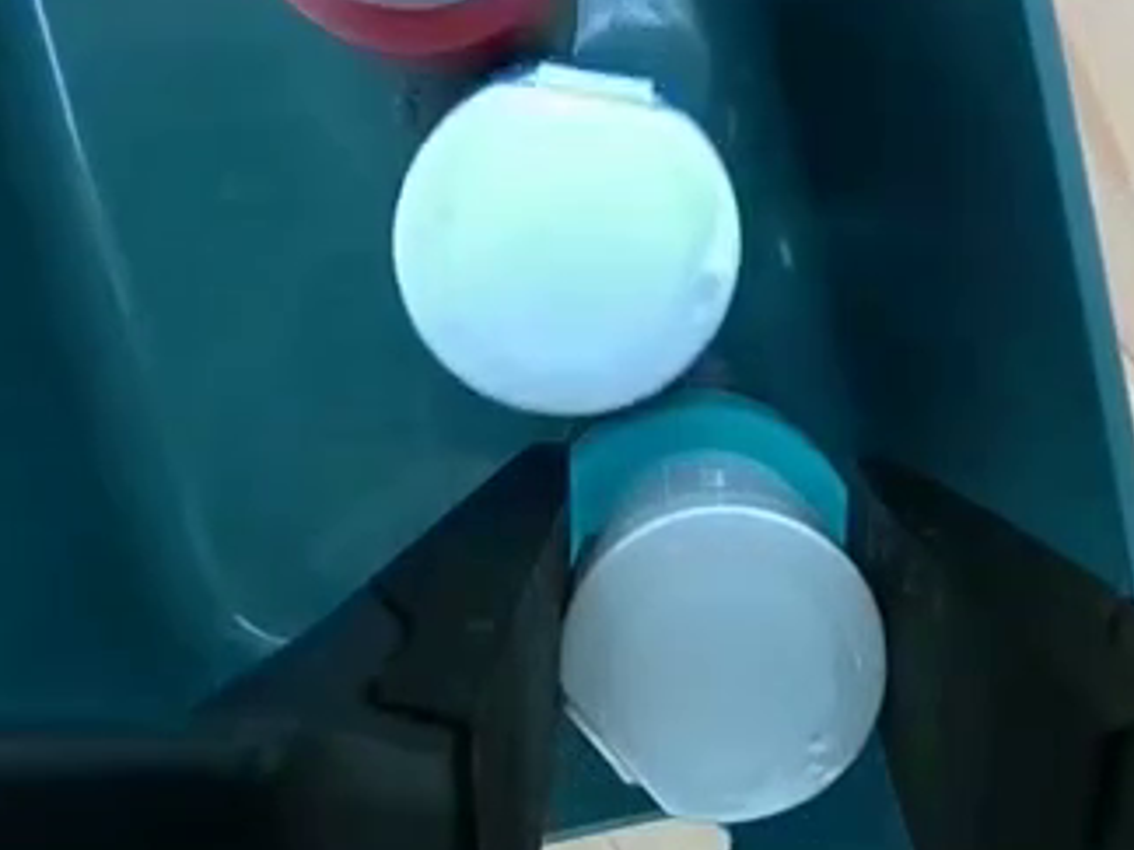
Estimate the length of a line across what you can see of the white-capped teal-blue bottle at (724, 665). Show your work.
Physical size ~ 3.7 cm
Endpoints: (724, 397), (724, 823)
Size in the image = 823 - 397 = 426 px
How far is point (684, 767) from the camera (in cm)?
8.7
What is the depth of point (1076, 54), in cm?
18.9
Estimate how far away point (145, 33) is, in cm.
18.2
